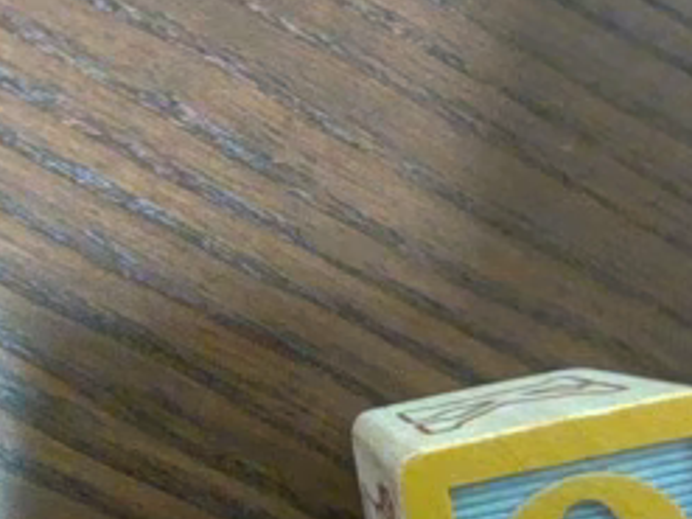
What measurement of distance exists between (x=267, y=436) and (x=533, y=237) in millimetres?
38

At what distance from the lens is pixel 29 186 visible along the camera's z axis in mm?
99

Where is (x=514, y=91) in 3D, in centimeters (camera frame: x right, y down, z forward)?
(2.0, -1.9, 10.6)

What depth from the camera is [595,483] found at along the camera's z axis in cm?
7.3

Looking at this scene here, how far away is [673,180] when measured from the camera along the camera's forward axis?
108 millimetres

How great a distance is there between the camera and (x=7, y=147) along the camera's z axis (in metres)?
0.099

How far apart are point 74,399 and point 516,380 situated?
49mm

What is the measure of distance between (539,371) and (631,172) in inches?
1.02

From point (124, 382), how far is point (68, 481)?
0.012 meters

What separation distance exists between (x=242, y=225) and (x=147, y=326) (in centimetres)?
1.5

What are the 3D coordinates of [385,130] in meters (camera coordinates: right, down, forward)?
(0.005, -0.014, 0.104)

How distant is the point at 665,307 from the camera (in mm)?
107

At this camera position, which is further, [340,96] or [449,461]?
[340,96]

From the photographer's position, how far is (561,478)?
0.240ft

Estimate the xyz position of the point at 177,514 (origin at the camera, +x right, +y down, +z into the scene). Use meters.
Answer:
(-0.018, 0.028, 0.099)

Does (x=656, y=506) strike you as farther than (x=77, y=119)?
No

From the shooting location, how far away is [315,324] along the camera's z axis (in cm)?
10.2

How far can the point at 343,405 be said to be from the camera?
0.334ft

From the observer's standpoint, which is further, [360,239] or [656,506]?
[360,239]

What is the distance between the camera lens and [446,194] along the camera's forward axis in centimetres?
10.5

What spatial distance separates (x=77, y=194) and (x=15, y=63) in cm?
1.5
